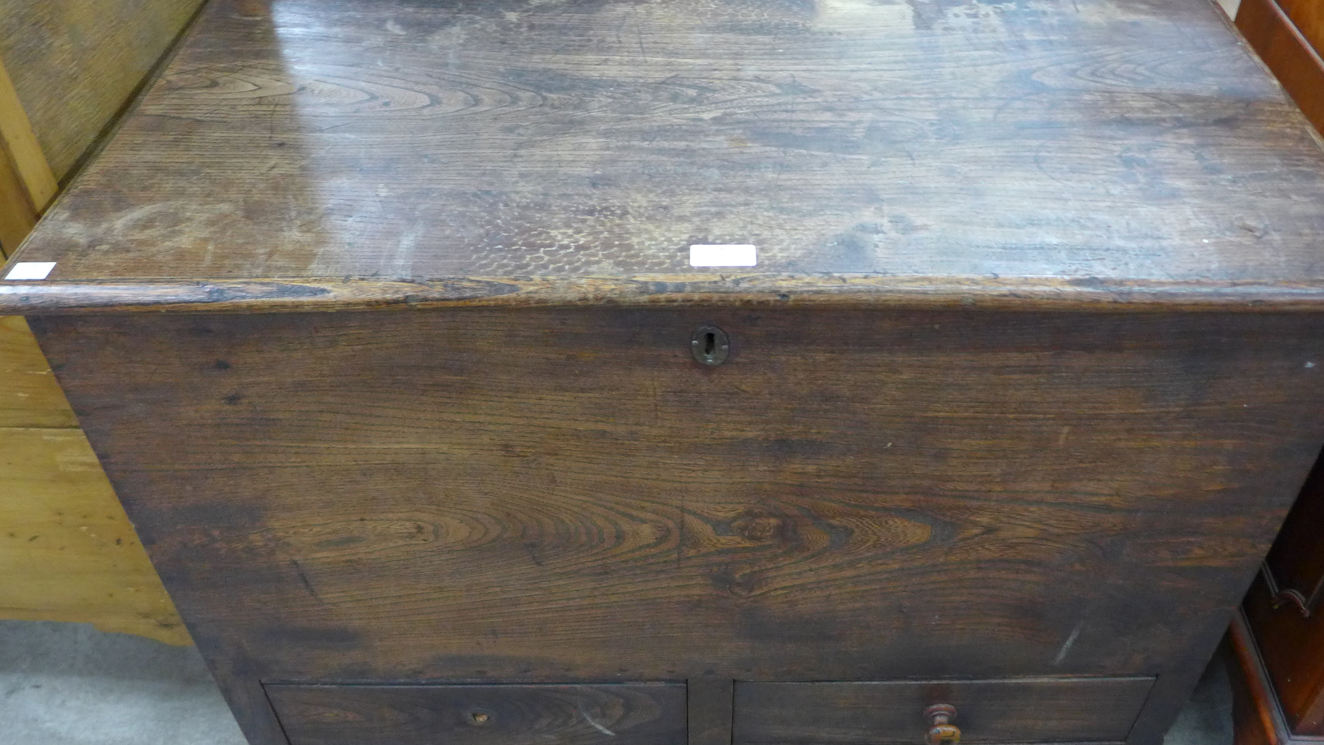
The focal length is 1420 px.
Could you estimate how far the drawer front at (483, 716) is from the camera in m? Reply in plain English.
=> Approximately 1.39 meters.
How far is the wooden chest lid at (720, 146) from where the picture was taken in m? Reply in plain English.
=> The camera is 1.19 meters from the wooden chest lid at (720, 146).
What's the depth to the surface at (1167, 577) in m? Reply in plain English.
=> Somewhere near 1.26 meters.
